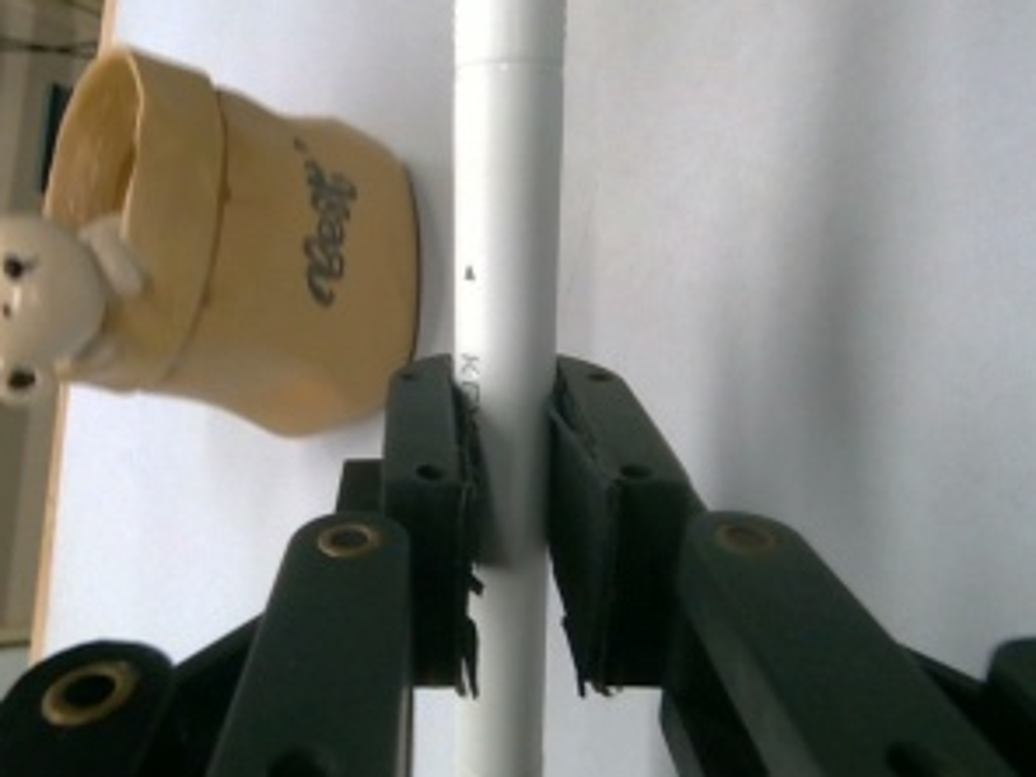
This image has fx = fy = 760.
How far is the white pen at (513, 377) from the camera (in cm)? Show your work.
Real size ≈ 1.1 cm
Edges: (457, 376), (551, 378)
Size in the image = sqrt((551 - 457)^2 + (378 - 376)^2) = 94 px
Depth = focal length * real size / size in the image = 760 * 1.1 / 94 = 8.9 cm
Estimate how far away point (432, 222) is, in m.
0.201
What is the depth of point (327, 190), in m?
0.178
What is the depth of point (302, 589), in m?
0.063
